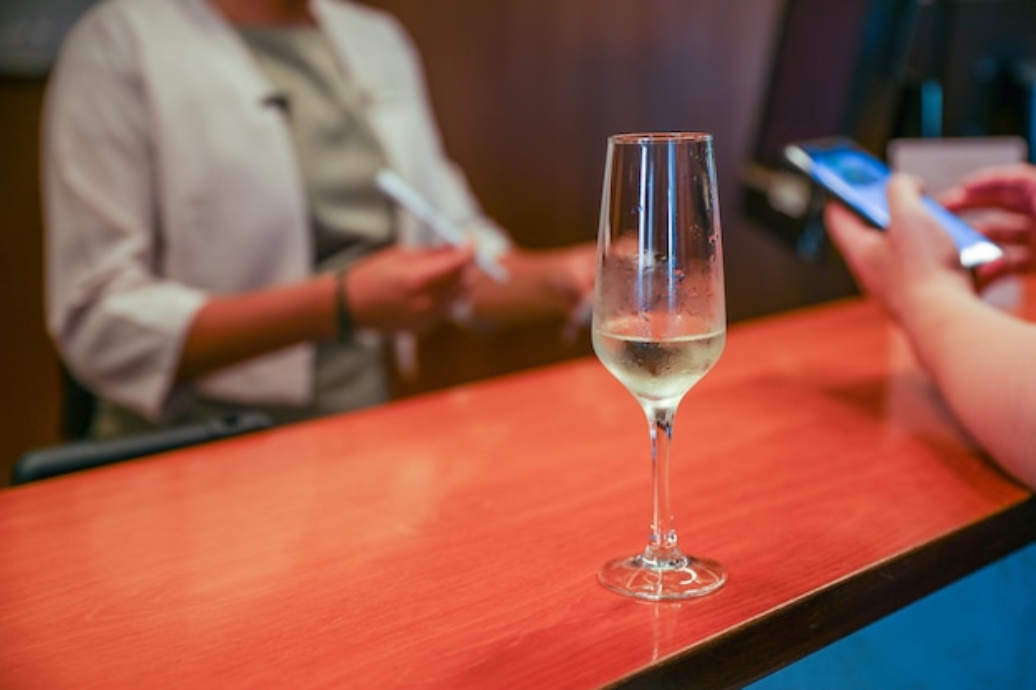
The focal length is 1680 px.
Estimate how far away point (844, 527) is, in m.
0.848
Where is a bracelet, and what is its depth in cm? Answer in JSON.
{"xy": [341, 306], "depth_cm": 129.1}
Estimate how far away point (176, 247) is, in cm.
136.1
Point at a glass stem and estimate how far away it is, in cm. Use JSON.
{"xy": [661, 488], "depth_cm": 79.8}
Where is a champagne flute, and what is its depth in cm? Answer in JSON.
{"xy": [659, 321], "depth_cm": 76.6}
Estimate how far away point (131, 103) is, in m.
1.328
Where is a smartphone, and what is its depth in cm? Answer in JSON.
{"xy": [871, 192], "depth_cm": 104.6}
